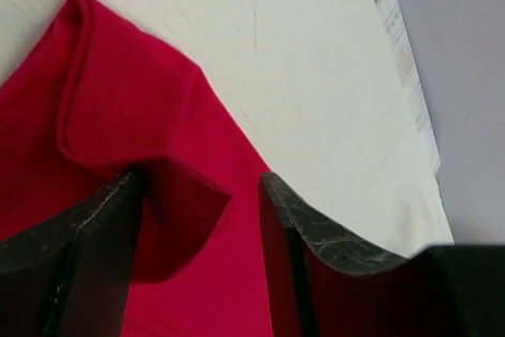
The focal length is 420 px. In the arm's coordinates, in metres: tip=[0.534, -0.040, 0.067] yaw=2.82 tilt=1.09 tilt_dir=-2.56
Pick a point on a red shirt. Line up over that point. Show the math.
Red shirt: at (126, 98)
Going straight down, the gripper lands at: (199, 180)
Error right in the image: about -0.004 m
Error up in the image: about 0.028 m
Image right, in the arm's axes = (cos(yaw), sin(yaw)) = (cos(2.82), sin(2.82)) = (-0.949, 0.316)
Image up, in the arm's axes = (-sin(yaw), cos(yaw)) = (-0.316, -0.949)
Move = error right * image right + error up * image up = -0.004 * (-0.949, 0.316) + 0.028 * (-0.316, -0.949) = (-0.005, -0.028) m
New position = tip + move = (0.534, -0.040) + (-0.005, -0.028) = (0.529, -0.068) m
Distance to move = sqrt((-0.005)^2 + (-0.028)^2) = 0.028 m
Lined up already (within 0.02 m)? 0.028 >= 0.02, so no
